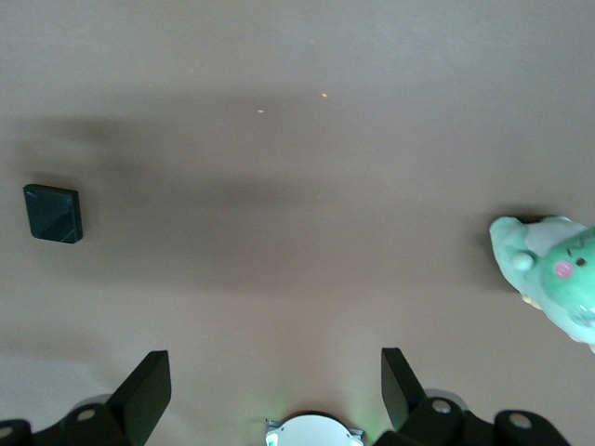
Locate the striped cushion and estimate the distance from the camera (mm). No striped cushion in view, so I can't say.
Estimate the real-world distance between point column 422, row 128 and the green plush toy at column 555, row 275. 223 mm
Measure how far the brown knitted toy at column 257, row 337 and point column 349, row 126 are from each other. This photo doesn't show any brown knitted toy.
